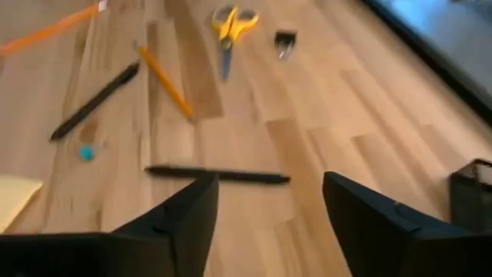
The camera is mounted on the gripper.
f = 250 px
The straight-line distance between the gripper tips and the black pen at 127,75 is 30 centimetres.
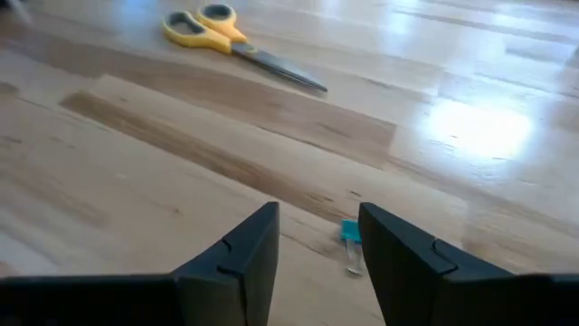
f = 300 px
The straight-line distance between the gripper tips and the blue eraser is 4 centimetres.
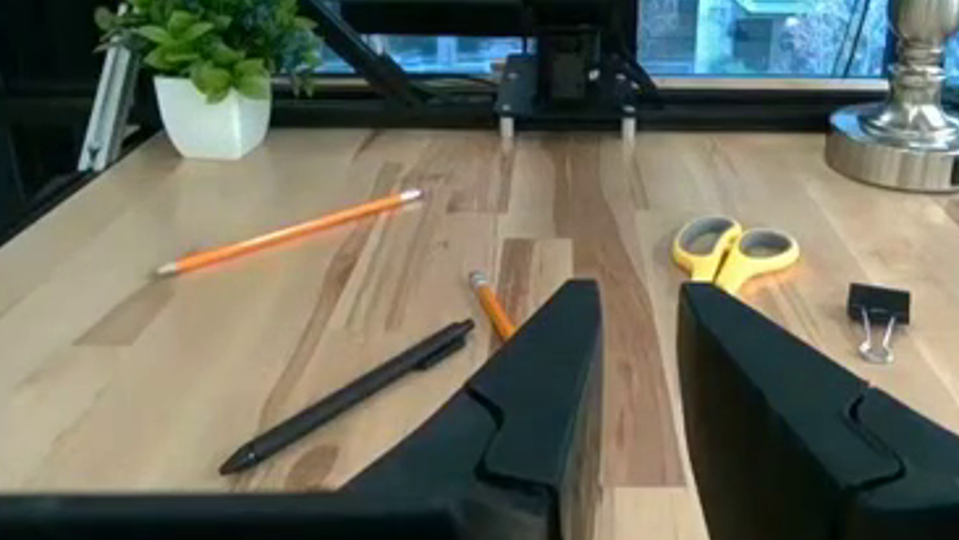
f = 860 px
The straight-line distance between the gripper tips and the black pen is 34 centimetres.
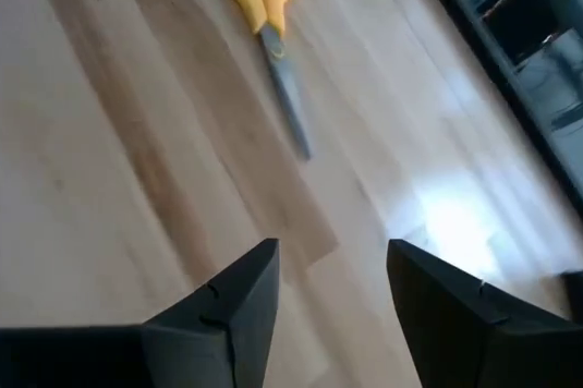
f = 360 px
The straight-line distance between the gripper tips and the scissors is 20 centimetres.
